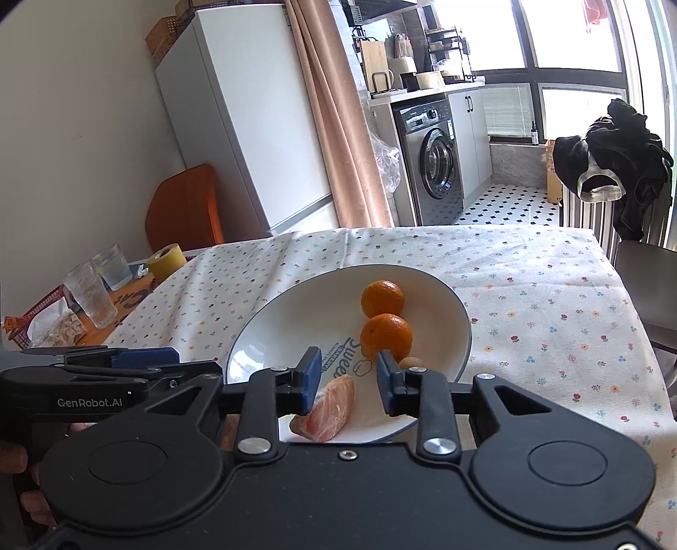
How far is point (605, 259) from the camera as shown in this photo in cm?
29.2

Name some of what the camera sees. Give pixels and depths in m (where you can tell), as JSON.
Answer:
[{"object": "steel-grey washing machine", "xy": [432, 163], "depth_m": 1.724}, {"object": "white refrigerator", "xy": [246, 118], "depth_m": 0.926}, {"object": "peeled pinkish-orange citrus segment", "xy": [332, 408]}]

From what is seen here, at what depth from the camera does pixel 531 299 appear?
27.6cm

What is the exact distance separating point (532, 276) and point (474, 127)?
2.248 meters

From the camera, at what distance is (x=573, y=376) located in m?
0.192

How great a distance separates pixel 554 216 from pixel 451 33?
1.724m

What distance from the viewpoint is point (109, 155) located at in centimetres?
100.0

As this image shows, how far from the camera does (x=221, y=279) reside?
1.628 ft

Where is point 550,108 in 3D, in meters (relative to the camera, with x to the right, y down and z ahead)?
(1.639, -1.384, 1.887)

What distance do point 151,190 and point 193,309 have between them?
1.119 metres

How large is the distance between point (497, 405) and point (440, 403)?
0.049 feet

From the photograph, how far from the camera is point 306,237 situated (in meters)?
0.517

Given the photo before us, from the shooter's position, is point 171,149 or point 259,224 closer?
point 259,224

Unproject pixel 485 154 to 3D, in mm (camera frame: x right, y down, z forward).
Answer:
(1152, -1041, 2312)

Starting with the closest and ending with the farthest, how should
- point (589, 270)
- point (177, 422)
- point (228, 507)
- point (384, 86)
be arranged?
point (228, 507) < point (177, 422) < point (589, 270) < point (384, 86)

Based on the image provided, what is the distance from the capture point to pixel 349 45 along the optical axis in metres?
1.073

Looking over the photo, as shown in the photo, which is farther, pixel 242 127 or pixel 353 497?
pixel 242 127

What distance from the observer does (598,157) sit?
0.720 meters
